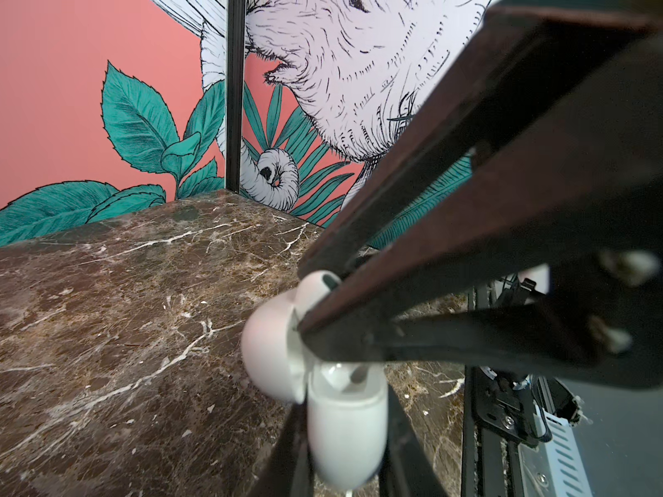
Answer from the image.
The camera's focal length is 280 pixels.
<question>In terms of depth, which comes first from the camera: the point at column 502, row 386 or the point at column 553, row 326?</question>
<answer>the point at column 553, row 326</answer>
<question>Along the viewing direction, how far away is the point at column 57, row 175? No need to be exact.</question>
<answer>around 538 millimetres</answer>
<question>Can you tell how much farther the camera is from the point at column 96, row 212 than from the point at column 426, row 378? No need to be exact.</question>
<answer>around 231 millimetres</answer>
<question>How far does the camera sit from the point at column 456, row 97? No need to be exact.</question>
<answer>around 59 millimetres</answer>
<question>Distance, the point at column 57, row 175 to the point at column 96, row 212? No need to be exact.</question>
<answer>around 91 millimetres</answer>
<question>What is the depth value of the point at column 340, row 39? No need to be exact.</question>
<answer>around 647 millimetres</answer>
